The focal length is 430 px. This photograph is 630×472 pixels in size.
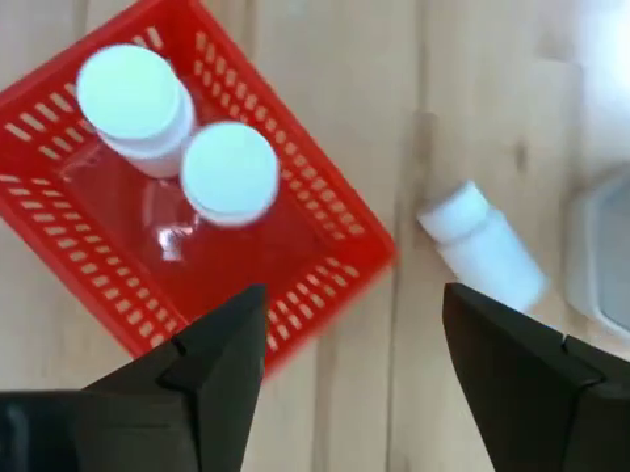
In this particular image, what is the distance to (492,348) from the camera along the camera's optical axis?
0.081 metres

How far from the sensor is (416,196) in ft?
0.834

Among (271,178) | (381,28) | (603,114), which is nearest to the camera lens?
(271,178)

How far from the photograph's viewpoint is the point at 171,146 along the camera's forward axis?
0.567ft

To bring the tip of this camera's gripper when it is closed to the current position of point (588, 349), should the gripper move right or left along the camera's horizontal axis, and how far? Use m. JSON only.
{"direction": "right", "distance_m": 0.032}

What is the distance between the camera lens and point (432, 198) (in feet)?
0.840

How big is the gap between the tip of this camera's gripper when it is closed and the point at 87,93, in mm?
125

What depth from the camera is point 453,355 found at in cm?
9.9

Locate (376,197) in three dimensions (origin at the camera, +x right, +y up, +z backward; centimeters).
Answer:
(3.6, 2.3, -24.9)

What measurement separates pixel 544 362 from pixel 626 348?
0.280 metres

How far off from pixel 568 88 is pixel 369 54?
0.457 ft

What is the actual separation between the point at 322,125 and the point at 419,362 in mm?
150

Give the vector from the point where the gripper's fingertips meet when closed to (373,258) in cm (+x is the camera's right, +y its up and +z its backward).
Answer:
(1.3, 0.7, -8.6)

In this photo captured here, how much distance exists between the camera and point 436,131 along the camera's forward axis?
10.15 inches

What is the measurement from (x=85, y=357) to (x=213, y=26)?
0.558 feet

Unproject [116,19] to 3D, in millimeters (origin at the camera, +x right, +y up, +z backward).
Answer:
(-80, 87, -171)

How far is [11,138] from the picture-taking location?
0.178 meters

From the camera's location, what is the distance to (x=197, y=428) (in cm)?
6.2

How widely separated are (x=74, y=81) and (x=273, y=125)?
8.4 cm

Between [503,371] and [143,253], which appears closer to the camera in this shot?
[503,371]

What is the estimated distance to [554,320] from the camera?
270 mm

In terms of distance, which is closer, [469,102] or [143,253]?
[143,253]

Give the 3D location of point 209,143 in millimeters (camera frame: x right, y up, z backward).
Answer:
(-39, 35, -161)

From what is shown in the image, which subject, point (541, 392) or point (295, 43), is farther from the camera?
point (295, 43)

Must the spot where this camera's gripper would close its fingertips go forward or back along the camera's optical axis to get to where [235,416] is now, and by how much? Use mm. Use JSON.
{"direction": "back", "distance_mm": 29}

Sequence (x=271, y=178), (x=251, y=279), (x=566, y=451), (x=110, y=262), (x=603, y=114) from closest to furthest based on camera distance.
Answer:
(x=566, y=451), (x=271, y=178), (x=110, y=262), (x=251, y=279), (x=603, y=114)

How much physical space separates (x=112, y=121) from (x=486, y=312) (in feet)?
0.460
